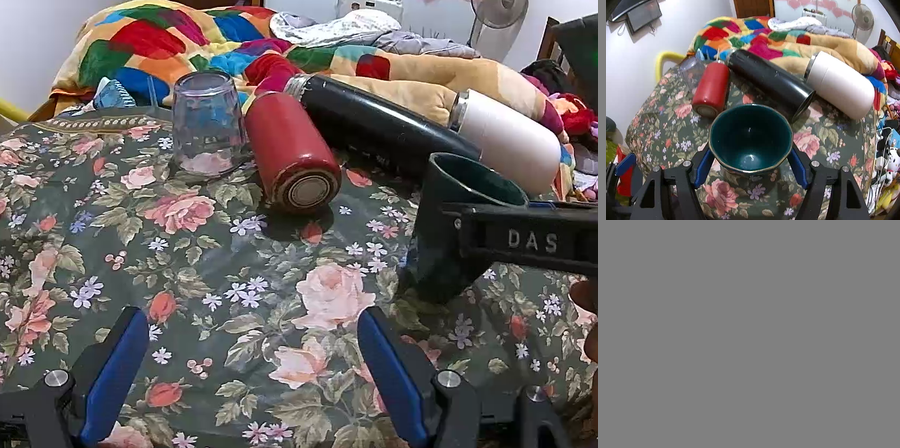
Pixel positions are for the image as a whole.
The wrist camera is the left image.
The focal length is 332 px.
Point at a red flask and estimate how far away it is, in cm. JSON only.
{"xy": [296, 159], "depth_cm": 22.9}
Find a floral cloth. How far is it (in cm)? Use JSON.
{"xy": [199, 283], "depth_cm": 22.7}
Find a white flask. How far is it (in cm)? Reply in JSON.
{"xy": [506, 141], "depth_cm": 25.9}
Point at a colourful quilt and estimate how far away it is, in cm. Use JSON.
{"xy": [199, 41], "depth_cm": 75.5}
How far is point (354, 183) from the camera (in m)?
0.296
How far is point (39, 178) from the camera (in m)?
0.371
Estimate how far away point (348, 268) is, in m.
0.234
